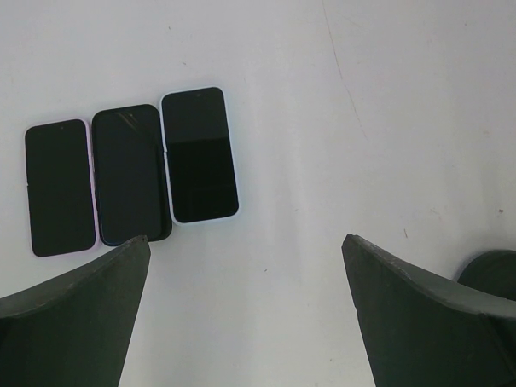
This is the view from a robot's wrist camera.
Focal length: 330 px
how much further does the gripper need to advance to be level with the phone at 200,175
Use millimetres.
174
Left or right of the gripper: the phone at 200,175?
left
